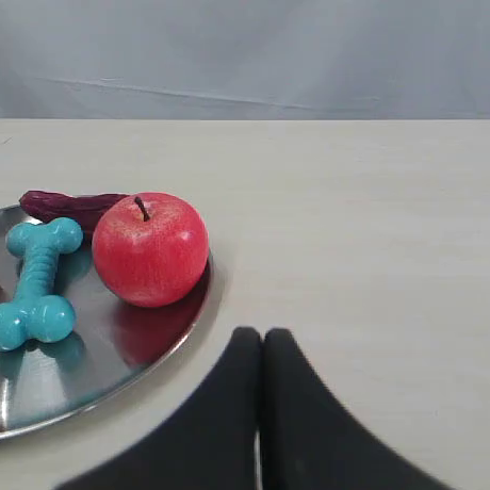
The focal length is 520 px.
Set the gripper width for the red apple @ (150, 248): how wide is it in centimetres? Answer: 8
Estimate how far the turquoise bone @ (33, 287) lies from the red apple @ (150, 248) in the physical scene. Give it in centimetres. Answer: 10
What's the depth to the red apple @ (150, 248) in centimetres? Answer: 35
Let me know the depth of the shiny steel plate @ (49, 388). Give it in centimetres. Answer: 33
